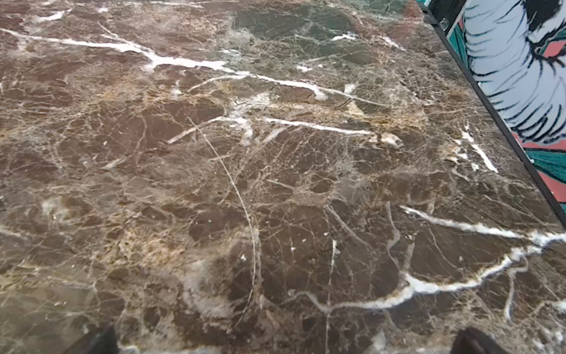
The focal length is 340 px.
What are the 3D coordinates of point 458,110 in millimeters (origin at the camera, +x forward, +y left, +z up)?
(286, -150, 54)

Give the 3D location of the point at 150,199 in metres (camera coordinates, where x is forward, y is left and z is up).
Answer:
(0.192, 0.075, -0.012)

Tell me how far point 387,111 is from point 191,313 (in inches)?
7.82

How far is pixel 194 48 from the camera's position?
0.275m

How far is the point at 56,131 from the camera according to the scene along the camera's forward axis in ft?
0.680

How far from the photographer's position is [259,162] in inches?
8.65

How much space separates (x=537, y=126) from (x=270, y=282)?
312 millimetres

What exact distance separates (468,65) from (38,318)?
47.0 cm

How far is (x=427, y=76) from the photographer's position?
0.309 metres

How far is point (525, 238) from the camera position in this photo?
222 mm

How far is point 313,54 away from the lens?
0.296m

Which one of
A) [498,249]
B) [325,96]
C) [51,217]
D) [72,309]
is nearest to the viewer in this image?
[72,309]

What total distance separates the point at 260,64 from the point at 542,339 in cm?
24.8

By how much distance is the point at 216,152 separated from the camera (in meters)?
0.219

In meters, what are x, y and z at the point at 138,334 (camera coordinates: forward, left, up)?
(0.155, 0.065, -0.066)

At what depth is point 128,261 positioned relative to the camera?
0.564 feet

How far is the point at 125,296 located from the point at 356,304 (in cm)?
11.4

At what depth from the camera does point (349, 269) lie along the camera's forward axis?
0.189 meters

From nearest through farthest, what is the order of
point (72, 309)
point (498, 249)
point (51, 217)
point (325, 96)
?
point (72, 309), point (51, 217), point (498, 249), point (325, 96)

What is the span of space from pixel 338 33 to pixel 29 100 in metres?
0.261

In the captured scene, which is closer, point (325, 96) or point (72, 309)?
point (72, 309)

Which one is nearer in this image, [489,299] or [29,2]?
[489,299]

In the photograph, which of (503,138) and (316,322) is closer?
(316,322)
